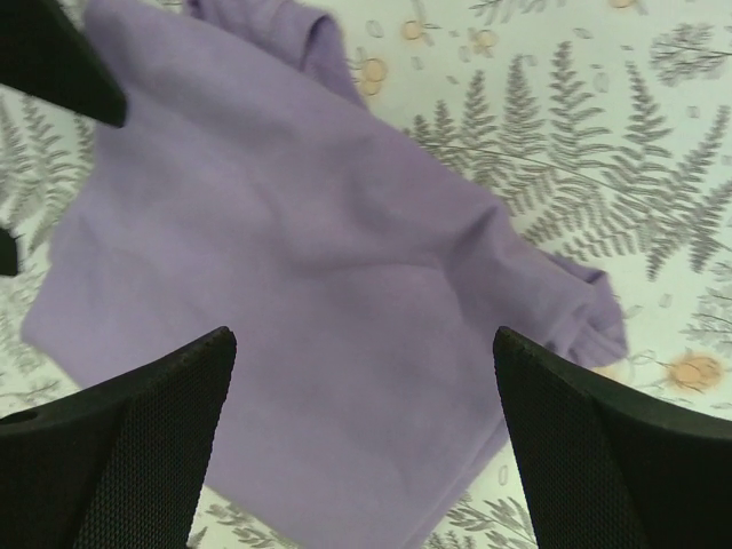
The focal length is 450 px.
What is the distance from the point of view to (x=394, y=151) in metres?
0.195

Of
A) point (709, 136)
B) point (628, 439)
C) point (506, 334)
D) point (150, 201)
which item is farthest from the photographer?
point (150, 201)

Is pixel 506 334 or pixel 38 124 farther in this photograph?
pixel 38 124

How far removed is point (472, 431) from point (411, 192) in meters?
0.115

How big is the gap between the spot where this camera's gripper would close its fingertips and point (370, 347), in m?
0.076

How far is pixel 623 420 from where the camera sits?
0.074 metres

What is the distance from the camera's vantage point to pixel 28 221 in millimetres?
274

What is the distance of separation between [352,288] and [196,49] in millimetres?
126

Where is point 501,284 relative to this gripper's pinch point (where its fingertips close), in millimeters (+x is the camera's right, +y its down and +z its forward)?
(57, -17, 35)

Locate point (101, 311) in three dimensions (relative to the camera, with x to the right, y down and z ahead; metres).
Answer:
(-0.148, 0.018, 0.250)

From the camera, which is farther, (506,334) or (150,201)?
(150,201)

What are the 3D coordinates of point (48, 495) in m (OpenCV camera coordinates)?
(-0.045, 0.031, 0.063)

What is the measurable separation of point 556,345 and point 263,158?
0.157 meters

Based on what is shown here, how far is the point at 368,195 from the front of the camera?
0.204 m

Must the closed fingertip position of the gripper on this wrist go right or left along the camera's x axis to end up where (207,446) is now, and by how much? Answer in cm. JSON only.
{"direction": "left", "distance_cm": 4.3}

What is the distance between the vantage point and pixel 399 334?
8.62 inches

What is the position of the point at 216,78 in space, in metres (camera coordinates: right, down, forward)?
(-0.065, -0.088, 0.195)

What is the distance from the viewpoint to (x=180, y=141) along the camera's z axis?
223 mm

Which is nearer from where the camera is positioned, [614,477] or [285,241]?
[614,477]

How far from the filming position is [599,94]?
19.6 centimetres

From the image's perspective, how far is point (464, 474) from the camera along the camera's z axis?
0.721 ft

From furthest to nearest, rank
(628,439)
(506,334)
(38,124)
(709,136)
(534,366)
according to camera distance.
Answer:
(38,124) > (709,136) > (506,334) > (534,366) > (628,439)

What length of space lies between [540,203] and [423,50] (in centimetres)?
8.9

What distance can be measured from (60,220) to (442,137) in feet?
0.753

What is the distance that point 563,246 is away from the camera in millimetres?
214

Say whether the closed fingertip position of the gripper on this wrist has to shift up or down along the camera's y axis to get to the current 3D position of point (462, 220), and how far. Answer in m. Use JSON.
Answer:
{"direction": "up", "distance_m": 0.044}

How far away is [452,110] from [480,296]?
8.8 centimetres
